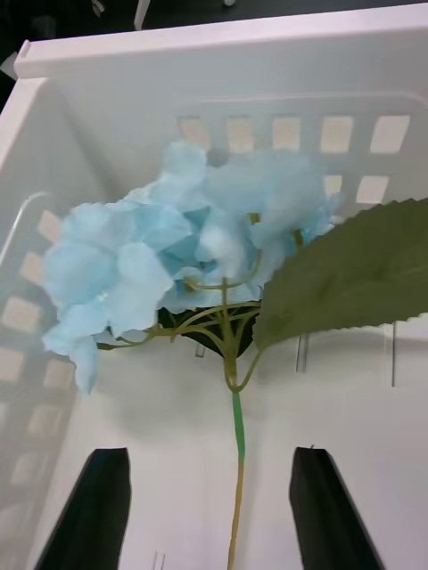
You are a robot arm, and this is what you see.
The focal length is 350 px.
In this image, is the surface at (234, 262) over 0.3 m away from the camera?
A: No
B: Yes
A: No
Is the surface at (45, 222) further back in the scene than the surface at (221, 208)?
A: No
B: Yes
B: Yes
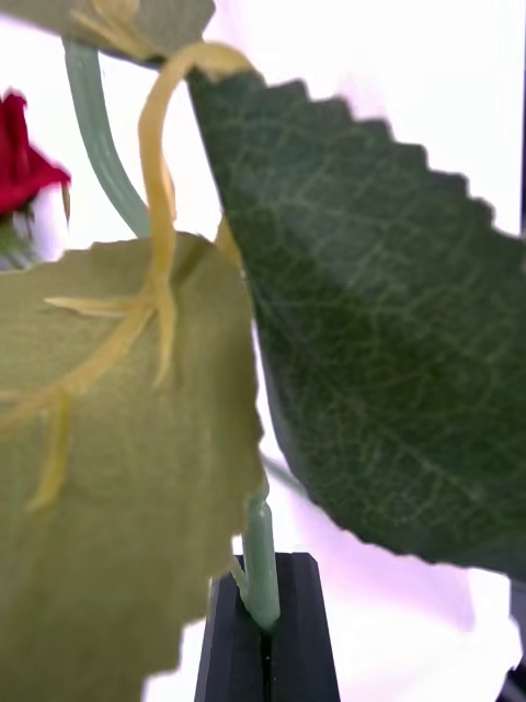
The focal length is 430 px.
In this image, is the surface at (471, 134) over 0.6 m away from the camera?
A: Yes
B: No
B: No
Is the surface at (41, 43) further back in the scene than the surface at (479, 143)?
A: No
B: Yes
A: No
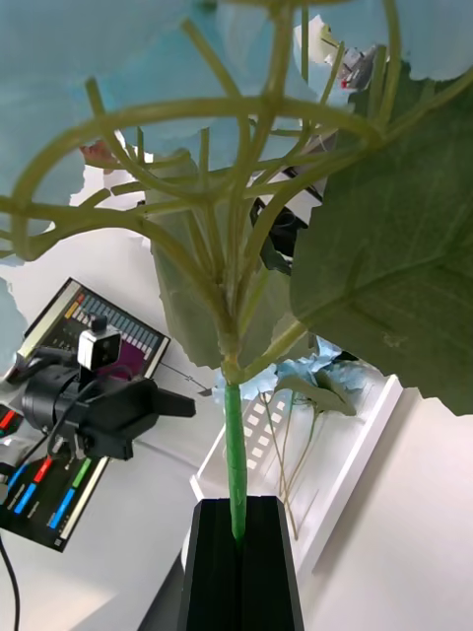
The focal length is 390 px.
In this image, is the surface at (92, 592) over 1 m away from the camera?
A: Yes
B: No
A: Yes
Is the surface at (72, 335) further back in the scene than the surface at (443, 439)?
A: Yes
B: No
A: Yes
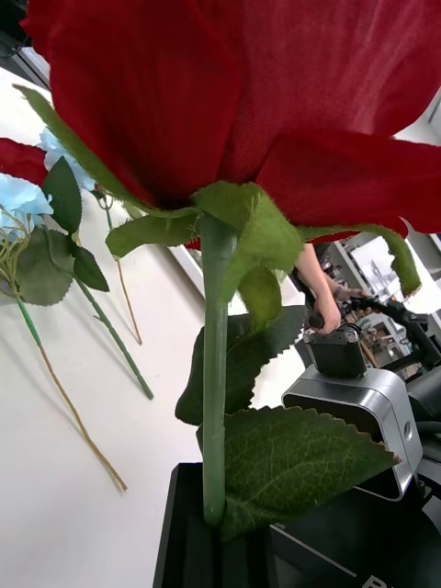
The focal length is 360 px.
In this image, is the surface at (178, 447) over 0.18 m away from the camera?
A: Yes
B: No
A: Yes
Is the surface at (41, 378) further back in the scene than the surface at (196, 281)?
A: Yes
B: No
B: No
